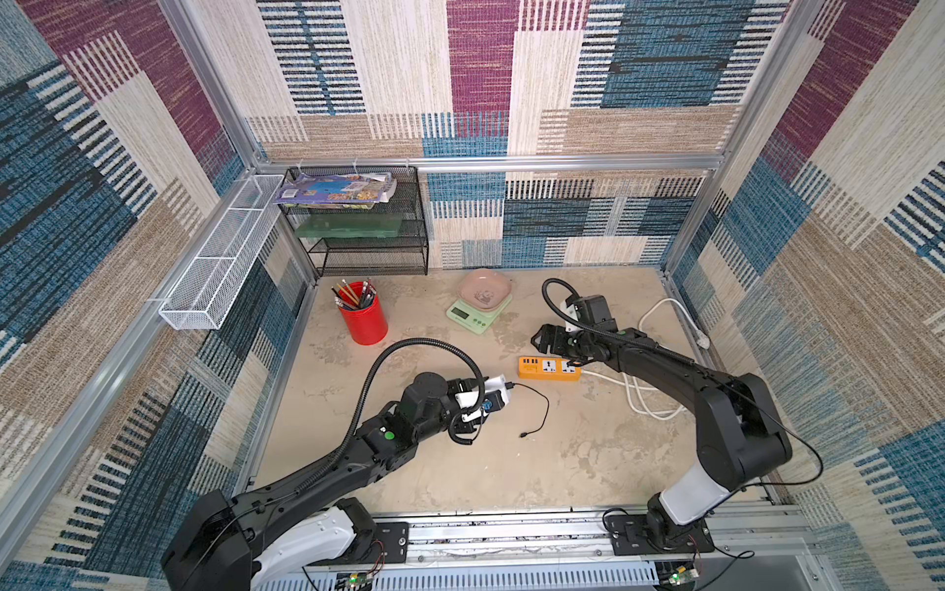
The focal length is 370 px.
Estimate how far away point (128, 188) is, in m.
0.613
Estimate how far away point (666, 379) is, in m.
0.568
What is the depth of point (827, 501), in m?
0.723
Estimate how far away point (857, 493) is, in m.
0.665
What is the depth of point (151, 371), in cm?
65.4
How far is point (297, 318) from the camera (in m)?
1.175
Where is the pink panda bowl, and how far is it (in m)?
(484, 289), 1.124 m
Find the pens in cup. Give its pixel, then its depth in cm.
(352, 295), 99.7 cm
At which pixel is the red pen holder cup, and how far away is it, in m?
(359, 305), 1.002 m
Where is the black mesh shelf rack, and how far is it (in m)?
(371, 218), 1.073 m
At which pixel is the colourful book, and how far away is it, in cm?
(346, 191), 83.1 cm
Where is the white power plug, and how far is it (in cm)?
(703, 341), 107.2 cm
